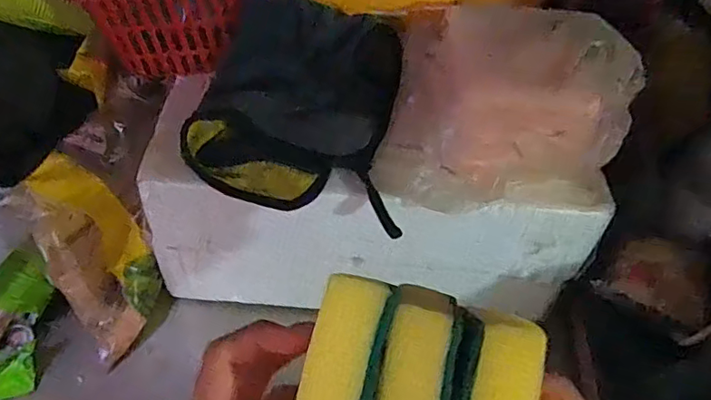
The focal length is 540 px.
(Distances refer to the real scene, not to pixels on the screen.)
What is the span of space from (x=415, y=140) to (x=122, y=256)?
271 mm

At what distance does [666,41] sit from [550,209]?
0.769 feet

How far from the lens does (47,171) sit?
42.9cm

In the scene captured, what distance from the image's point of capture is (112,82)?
20.19 inches

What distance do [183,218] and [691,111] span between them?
1.455ft

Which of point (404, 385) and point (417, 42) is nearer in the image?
point (404, 385)

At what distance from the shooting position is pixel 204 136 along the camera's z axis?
0.40m

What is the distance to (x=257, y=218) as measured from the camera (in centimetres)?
42.2

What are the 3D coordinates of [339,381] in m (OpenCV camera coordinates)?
(-0.007, 0.071, 0.214)

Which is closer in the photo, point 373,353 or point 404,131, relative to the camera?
point 373,353

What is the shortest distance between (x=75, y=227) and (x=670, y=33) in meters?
0.54

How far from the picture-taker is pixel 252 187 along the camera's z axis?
391 millimetres

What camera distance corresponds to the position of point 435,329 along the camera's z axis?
21.6 centimetres

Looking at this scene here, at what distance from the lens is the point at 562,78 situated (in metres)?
0.38

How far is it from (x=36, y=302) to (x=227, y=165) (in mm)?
242

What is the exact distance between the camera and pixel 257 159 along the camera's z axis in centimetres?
41.3

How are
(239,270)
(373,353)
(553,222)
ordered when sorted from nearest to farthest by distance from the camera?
(373,353) → (553,222) → (239,270)

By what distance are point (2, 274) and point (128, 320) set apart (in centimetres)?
11.9

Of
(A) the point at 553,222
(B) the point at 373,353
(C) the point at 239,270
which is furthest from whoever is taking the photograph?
(C) the point at 239,270

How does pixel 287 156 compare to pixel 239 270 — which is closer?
pixel 287 156

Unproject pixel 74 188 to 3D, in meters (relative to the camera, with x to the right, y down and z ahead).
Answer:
(-0.237, -0.010, 0.430)

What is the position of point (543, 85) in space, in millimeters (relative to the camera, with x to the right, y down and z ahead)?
(119, -74, 375)

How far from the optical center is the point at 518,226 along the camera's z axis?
1.364 ft
